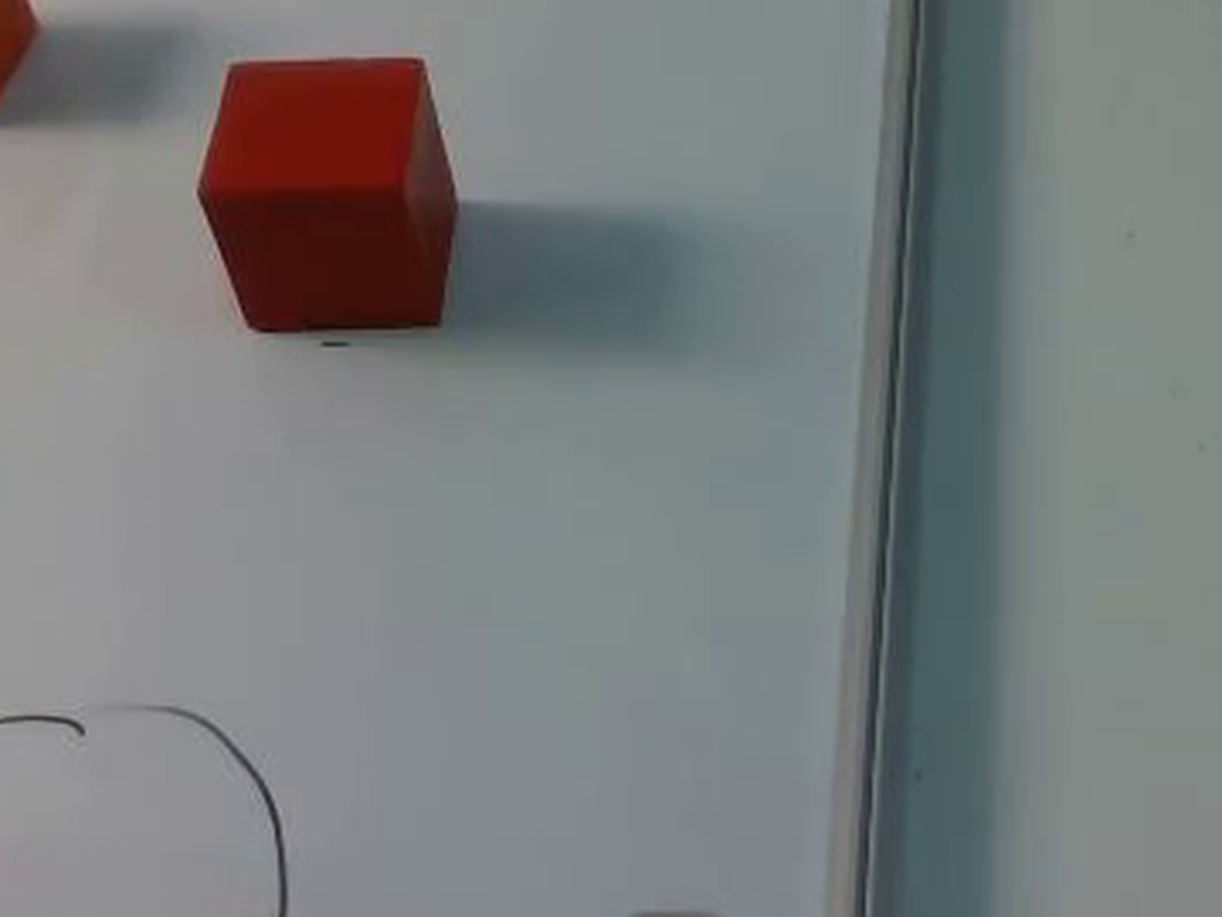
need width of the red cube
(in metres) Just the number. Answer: 0.067
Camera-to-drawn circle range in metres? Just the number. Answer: 0.466
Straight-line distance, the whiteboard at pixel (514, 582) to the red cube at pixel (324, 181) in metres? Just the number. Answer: 0.110
